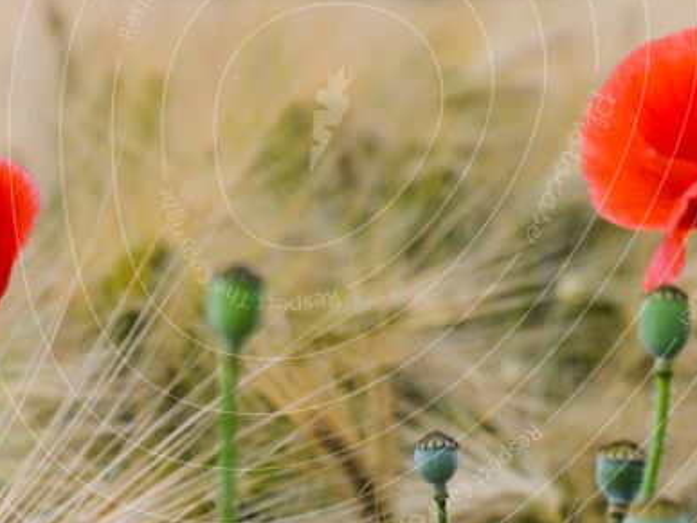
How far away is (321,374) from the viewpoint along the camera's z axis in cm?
67

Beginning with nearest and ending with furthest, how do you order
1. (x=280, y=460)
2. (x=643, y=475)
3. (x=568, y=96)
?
(x=643, y=475), (x=280, y=460), (x=568, y=96)

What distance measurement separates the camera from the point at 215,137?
77 centimetres

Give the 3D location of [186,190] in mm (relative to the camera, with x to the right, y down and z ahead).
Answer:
(-78, -34, 740)

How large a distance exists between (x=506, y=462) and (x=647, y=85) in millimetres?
228

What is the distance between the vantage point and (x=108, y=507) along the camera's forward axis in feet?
2.16

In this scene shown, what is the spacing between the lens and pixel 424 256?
0.75 metres

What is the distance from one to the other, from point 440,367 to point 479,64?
199 millimetres

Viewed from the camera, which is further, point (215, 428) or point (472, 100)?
point (472, 100)

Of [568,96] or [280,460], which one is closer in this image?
[280,460]

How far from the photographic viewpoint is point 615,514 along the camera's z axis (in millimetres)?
521

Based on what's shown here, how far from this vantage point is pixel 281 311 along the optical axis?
700 millimetres

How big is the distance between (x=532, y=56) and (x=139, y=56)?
208 millimetres

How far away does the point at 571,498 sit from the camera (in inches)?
26.5

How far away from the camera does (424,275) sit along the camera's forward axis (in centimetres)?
73

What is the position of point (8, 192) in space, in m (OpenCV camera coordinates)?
(-0.12, -0.02, 0.53)

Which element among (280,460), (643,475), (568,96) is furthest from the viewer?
(568,96)

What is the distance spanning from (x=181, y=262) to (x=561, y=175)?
0.68 ft

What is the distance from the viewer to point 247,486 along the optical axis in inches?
26.2

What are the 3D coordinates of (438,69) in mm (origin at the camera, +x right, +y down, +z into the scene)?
(49, -104, 834)

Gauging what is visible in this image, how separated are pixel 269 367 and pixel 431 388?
8cm

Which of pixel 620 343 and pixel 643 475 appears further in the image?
pixel 620 343

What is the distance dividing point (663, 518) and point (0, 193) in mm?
247
